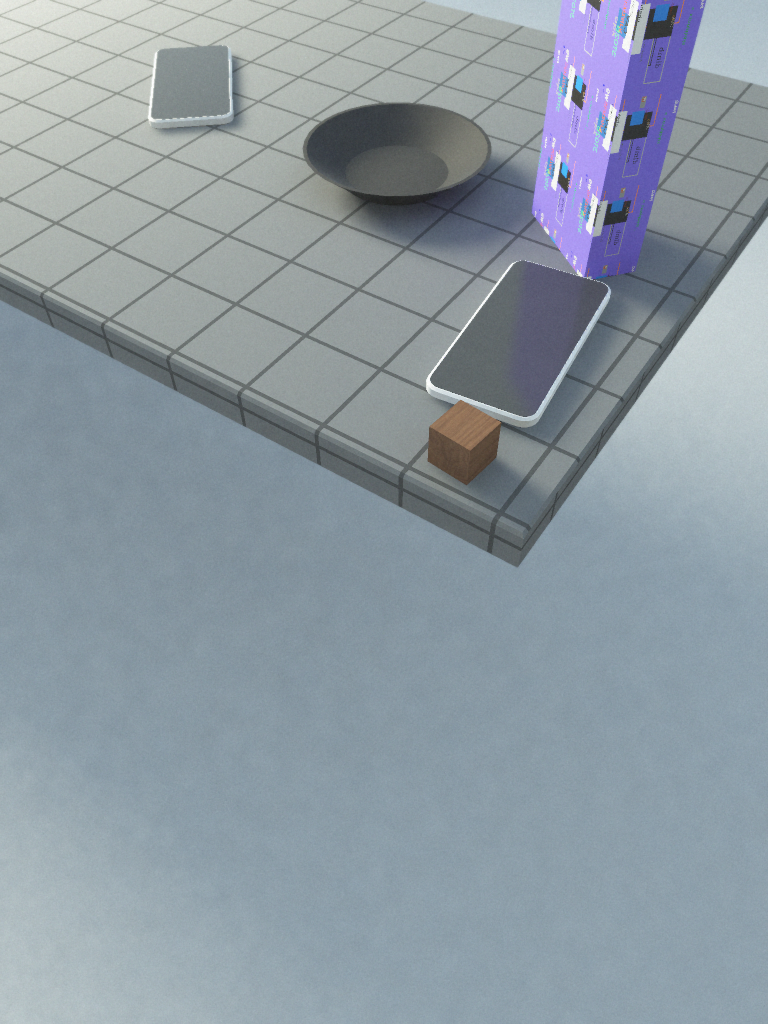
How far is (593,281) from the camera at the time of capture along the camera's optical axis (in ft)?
1.833

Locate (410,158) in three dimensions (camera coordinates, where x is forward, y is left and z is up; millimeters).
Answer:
(672, -21, 285)

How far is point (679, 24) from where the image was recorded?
1.485ft

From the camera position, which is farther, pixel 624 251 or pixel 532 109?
pixel 532 109

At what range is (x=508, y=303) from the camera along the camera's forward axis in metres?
0.544

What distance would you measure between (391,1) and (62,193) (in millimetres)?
461

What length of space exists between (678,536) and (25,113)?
1008 mm

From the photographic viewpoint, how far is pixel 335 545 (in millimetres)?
1261

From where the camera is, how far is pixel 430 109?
2.244 feet

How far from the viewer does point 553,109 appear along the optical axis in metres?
0.557

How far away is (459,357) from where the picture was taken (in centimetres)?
51.1

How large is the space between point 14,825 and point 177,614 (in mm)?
331

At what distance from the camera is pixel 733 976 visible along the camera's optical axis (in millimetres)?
892

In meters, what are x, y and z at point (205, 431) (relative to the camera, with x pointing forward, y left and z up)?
(1.417, 0.303, 0.137)

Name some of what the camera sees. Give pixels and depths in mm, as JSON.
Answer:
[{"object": "plate", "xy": [397, 151], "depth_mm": 679}, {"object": "phone", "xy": [191, 87], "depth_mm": 746}]

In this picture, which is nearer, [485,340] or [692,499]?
[485,340]

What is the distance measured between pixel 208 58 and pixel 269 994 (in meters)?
0.944

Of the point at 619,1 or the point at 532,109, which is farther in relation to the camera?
the point at 532,109
